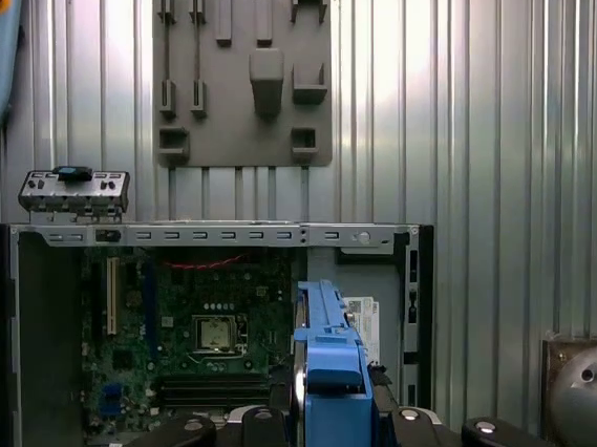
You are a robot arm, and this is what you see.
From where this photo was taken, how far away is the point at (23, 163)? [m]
0.484 m.

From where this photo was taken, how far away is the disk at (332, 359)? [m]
0.138 m.

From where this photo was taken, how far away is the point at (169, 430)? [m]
0.103 m.

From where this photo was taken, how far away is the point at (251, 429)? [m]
0.106 m.

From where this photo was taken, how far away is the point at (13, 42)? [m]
0.449 m.

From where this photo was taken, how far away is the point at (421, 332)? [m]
0.339 m.

